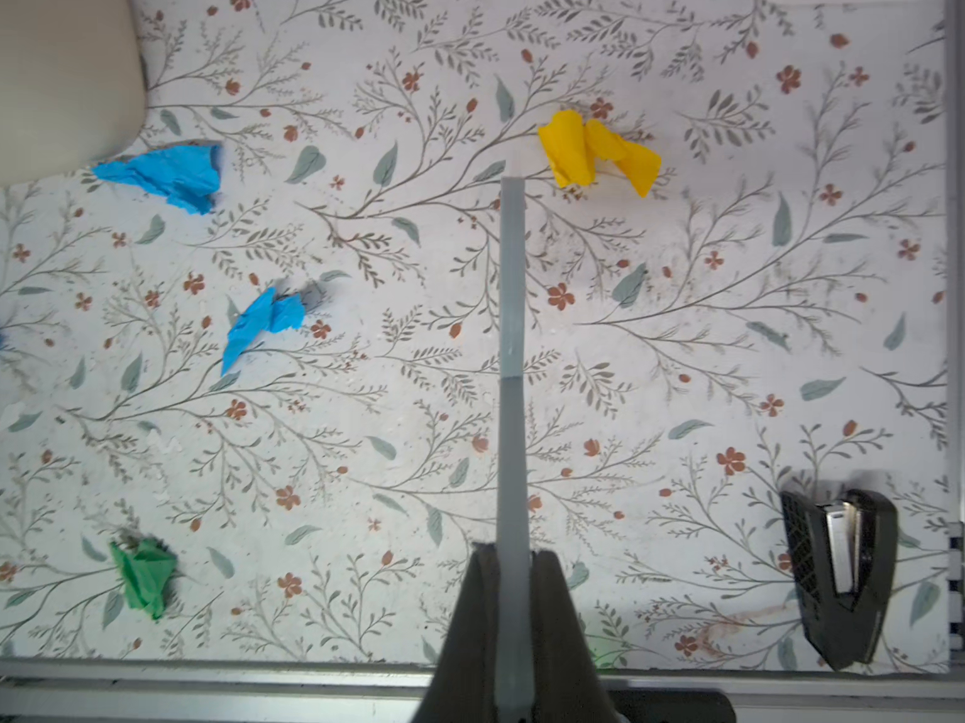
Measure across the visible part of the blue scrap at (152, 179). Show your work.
Real size: about 8.5 cm
Edge pixels: (101, 179), (219, 179)
Size in the image = 219 - 101 = 118 px
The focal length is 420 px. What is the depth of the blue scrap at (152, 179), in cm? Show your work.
Distance = focal length * real size / size in the image = 420 * 8.5 / 118 = 30.3 cm
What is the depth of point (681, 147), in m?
0.295
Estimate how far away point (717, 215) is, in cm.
29.4
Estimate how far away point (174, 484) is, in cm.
32.8
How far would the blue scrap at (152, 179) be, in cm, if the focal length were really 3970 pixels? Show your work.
Distance = focal length * real size / size in the image = 3970 * 8.5 / 118 = 286.0 cm
